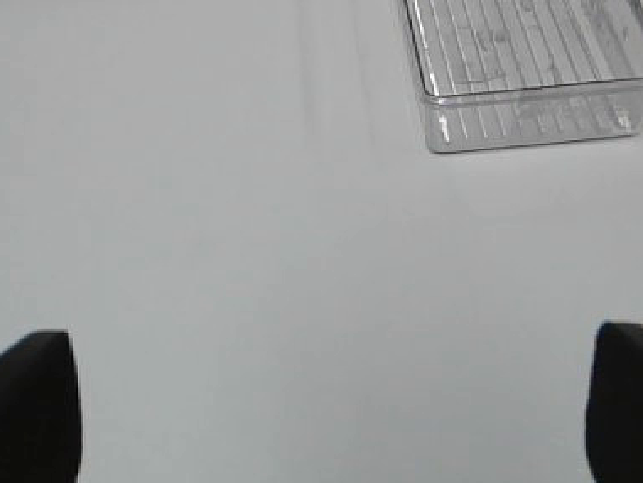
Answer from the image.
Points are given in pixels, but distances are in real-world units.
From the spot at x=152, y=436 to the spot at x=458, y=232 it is 18.1 centimeters.
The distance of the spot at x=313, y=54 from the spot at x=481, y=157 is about 13.3 centimeters.
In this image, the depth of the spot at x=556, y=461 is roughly 36.5 centimeters.
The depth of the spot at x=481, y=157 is 46.7 centimeters.
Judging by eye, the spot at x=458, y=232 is 43.8 centimeters from the camera.
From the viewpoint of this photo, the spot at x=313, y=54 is 52.4 centimeters away.
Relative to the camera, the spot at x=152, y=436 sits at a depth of 38.0 centimeters.
